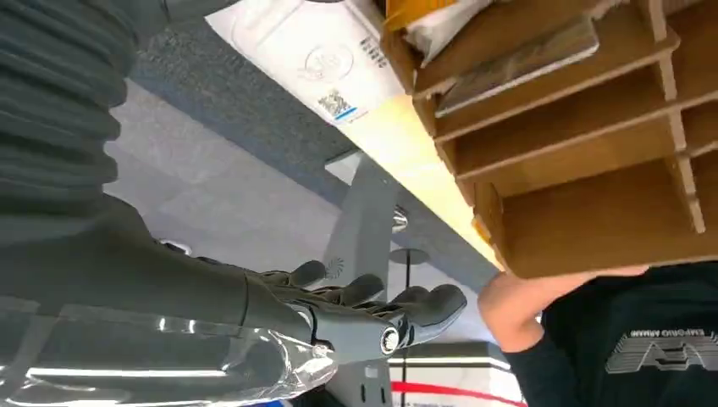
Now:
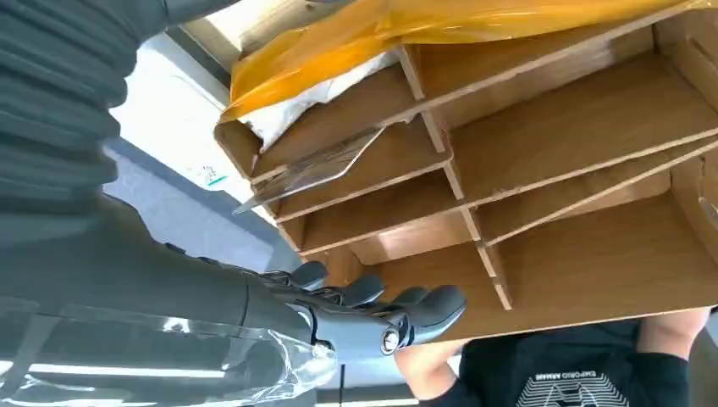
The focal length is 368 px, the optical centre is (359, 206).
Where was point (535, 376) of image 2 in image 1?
[630, 333]
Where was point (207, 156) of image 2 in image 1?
[339, 86]
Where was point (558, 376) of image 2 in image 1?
[657, 333]
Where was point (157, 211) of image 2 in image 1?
[228, 174]
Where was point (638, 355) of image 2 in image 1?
out of view
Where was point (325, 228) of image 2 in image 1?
[482, 149]
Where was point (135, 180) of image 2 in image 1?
[208, 145]
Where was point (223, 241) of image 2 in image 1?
[289, 202]
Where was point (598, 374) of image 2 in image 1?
[707, 332]
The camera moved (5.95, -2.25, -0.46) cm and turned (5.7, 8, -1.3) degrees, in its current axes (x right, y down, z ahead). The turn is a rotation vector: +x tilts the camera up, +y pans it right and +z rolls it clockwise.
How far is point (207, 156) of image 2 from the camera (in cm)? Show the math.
Same point in image 1: (339, 86)
Lens distortion: small
Without the rotation = (339, 86) rotated by (-5.7, -8, 1.3) degrees = (290, 123)
Parallax in x = 290 - 207 = 83 px
Pixels from centre = 290 - 359 = -69 px
Depth = (focal length * move right - pixels from centre * move ahead) / parallax = (368 * 5.95 - (-69) * (-0.46)) / 83 = (2189.6 - 31.74) / 83 = 2157.86 / 83 = 26.0 cm
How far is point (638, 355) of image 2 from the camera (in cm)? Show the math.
Same point in image 1: out of view, so can't triangulate
Depth by eye ~ 78.4 cm
